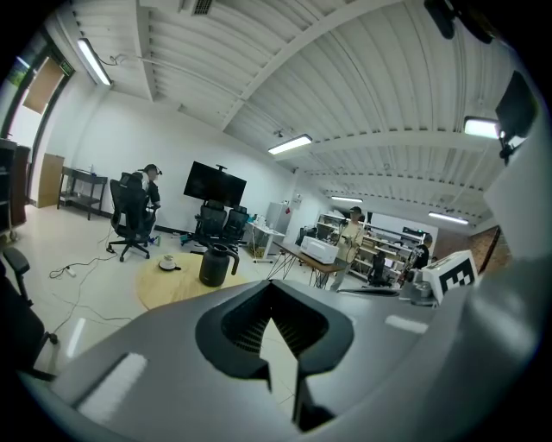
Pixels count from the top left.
Question: I'd like to know which is nearer the camera: the spot at (292, 183) or the spot at (219, 138).
Answer: The spot at (219, 138)

Question: What's the camera depth reading for the spot at (329, 279)? Measure in centimeters.
Answer: 302cm

Question: Could you estimate how far the teapot located at (214, 264) is from the camera? Measure in centimeters.
Answer: 55cm

Question: hey which is further back, the spot at (365, 195) or the spot at (184, 241)
Answer: The spot at (365, 195)

Question: For the spot at (180, 148) and the spot at (354, 284), which is farther from the camera?
Answer: The spot at (354, 284)

